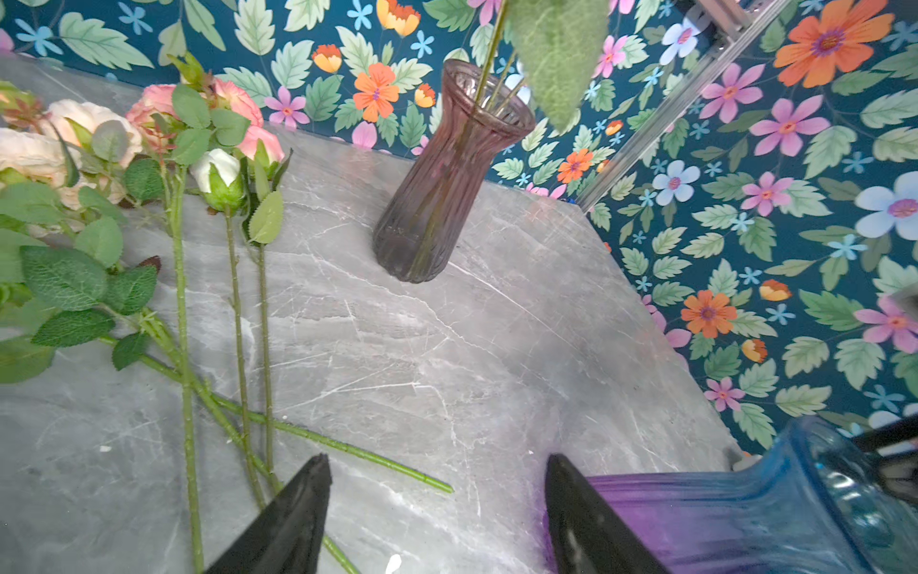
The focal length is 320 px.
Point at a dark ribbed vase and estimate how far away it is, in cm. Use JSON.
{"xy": [416, 236], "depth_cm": 36.9}
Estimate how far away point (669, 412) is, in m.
0.52
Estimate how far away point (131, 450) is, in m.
0.22
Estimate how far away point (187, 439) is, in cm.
23.0
